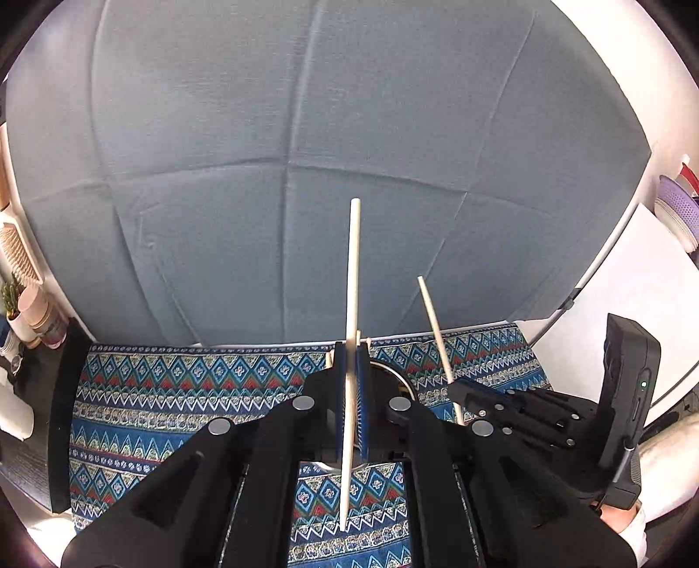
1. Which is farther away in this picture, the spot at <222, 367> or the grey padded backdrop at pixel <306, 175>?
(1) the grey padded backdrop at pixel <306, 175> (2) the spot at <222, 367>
(2)
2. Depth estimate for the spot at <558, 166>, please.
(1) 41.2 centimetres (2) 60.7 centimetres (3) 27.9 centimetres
(3)
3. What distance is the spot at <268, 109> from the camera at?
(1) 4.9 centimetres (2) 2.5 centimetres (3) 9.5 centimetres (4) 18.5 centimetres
(4)
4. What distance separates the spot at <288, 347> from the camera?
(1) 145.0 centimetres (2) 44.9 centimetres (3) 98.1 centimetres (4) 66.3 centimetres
(2)
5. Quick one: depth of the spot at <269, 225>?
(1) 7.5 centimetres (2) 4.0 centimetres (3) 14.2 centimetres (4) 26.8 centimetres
(4)
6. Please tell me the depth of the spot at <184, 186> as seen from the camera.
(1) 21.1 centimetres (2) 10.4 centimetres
(1)
